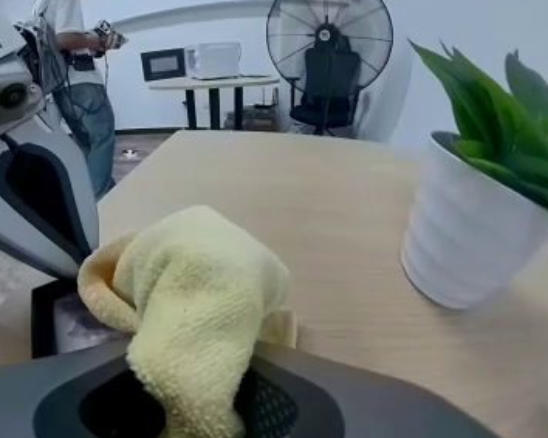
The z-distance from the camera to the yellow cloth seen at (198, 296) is 0.07m.
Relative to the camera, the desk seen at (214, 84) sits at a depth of 1.28m.
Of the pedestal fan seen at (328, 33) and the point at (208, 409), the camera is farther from the pedestal fan seen at (328, 33).
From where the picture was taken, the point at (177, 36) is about 1.97m away.
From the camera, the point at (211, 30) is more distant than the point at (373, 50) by 0.48m.
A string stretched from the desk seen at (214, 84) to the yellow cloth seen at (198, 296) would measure 1.50m.
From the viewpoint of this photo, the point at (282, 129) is 2.55m away.
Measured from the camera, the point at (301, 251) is 0.19m away.
